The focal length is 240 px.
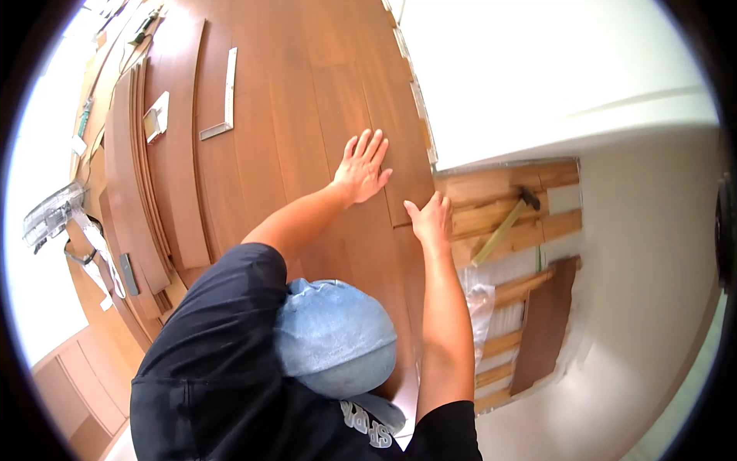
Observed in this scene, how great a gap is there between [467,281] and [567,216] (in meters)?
0.457

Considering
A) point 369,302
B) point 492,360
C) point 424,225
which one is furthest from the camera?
point 492,360

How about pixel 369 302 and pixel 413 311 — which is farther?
pixel 413 311

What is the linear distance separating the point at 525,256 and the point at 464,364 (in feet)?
1.687

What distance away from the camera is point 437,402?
0.905 ft

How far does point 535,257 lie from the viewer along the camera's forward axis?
66.8cm

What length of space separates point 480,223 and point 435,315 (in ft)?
1.143

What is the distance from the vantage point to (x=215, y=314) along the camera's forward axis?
172 millimetres

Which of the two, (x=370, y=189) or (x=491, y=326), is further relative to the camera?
(x=491, y=326)

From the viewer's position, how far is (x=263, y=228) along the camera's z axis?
12.98 inches

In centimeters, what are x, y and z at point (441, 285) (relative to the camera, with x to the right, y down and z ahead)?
(13.6, 10.3, 42.8)

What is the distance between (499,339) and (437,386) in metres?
0.573

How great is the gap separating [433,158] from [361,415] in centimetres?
59.1

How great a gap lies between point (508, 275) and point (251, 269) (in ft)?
2.387

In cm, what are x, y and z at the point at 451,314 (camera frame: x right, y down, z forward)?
(14.6, 14.8, 38.7)

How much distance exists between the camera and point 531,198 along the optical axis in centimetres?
60.6

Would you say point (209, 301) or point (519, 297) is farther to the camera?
point (519, 297)

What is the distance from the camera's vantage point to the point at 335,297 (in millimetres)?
258

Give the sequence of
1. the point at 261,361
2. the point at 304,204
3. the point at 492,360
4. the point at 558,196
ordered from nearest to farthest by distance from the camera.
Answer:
the point at 261,361, the point at 304,204, the point at 558,196, the point at 492,360

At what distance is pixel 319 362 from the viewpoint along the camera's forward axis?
20.5 cm

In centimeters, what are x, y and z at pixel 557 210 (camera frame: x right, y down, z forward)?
(64.3, -7.2, 63.0)

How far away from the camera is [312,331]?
22.4cm

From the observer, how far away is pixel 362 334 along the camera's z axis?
225mm
